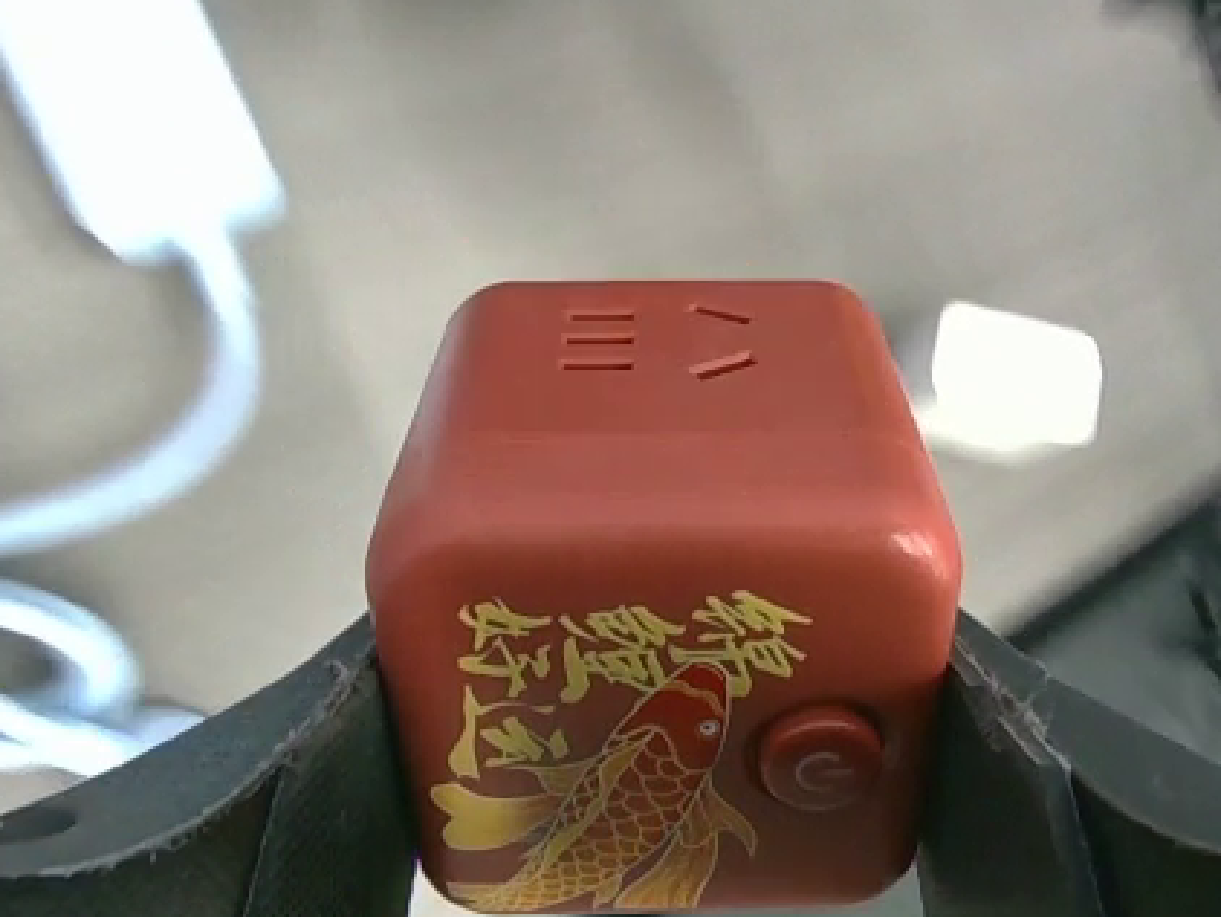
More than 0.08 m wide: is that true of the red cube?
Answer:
No
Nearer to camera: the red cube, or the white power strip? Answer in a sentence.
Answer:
It looks like the red cube is nearer.
